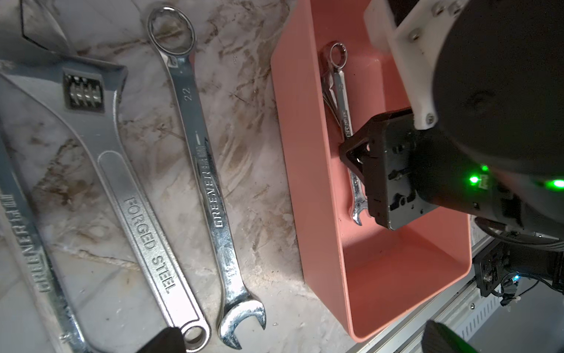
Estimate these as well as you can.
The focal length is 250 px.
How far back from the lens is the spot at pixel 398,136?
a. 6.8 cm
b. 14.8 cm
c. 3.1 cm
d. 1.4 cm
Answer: b
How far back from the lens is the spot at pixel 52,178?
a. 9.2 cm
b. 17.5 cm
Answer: b
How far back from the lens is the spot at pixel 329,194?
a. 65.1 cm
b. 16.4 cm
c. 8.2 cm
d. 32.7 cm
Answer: b
